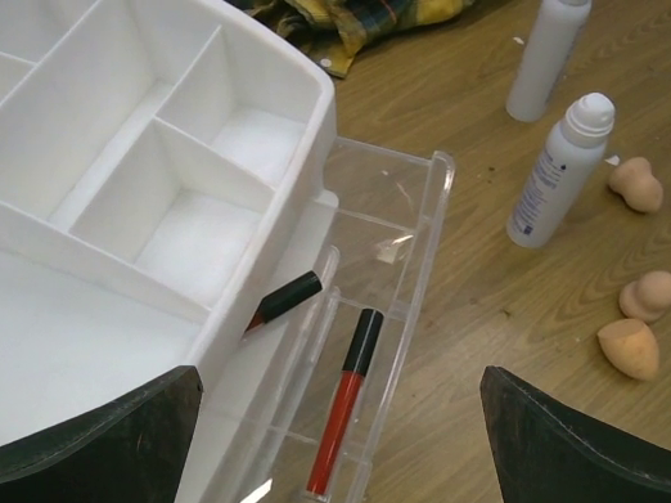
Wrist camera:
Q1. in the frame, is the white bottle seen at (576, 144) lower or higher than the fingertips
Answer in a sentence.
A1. In the frame, the white bottle seen at (576, 144) appears higher than the fingertips.

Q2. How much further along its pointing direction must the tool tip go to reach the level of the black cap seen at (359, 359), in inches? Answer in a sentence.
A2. The axial distance from the jaws to the black cap seen at (359, 359) is 2.9 inches.

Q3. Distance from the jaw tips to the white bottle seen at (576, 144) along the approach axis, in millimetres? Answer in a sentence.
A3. The gripper's remaining advance to be level with the white bottle seen at (576, 144) is 247 millimetres.

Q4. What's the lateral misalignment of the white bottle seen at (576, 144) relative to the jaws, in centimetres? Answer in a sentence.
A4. The horizontal offset in the image from the tool tip to the white bottle seen at (576, 144) is 16.4 centimetres to the right.

